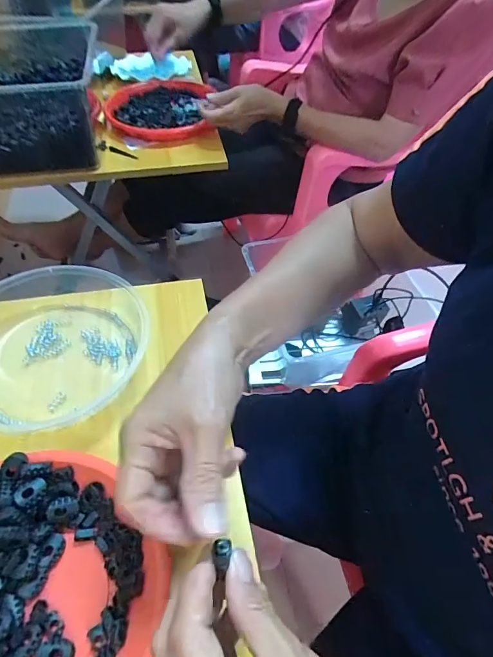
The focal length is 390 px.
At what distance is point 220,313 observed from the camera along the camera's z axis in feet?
0.907

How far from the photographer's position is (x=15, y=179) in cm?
66.7

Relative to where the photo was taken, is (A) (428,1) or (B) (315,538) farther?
(A) (428,1)

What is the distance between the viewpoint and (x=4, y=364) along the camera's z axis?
38.1cm

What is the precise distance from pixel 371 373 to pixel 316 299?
191mm

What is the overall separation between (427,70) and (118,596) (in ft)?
2.484

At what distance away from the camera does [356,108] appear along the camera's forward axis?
72.7 centimetres

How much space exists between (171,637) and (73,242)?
1.046 meters

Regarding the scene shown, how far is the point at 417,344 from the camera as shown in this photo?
46.6 cm

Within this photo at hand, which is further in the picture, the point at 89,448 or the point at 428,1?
the point at 428,1

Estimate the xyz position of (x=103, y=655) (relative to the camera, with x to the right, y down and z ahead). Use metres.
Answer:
(-0.092, 0.210, 0.247)

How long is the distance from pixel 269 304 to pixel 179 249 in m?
0.915

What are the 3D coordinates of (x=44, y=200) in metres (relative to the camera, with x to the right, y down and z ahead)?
(-0.610, -0.385, 1.163)

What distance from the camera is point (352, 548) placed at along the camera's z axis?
459mm

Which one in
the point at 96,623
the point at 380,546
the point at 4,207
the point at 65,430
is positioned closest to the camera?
the point at 96,623

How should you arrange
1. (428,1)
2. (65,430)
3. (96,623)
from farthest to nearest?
(428,1) → (65,430) → (96,623)

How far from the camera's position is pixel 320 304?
353 mm

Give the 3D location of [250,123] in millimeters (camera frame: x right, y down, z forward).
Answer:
(8, -381, 718)

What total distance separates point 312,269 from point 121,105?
69.1cm

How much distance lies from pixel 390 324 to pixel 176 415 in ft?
2.052

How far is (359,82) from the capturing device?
0.684 metres

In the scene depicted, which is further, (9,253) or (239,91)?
(9,253)

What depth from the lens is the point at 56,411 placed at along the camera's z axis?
35.8 centimetres
